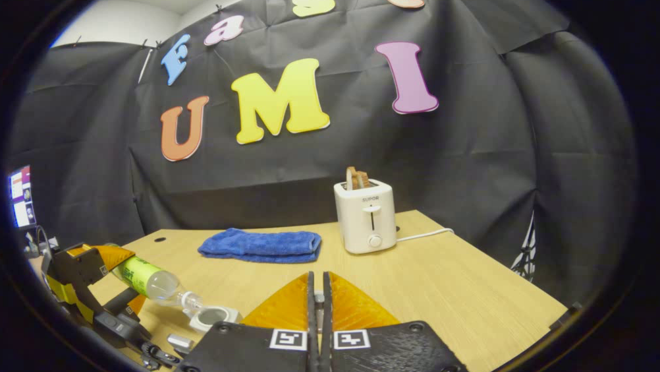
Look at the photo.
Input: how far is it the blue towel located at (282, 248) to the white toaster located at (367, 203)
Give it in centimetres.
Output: 22.3 centimetres
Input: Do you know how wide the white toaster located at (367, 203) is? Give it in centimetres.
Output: 12.5 centimetres
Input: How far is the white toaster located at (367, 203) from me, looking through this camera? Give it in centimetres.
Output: 42.8 centimetres
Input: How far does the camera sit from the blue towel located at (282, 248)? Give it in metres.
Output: 0.456 metres
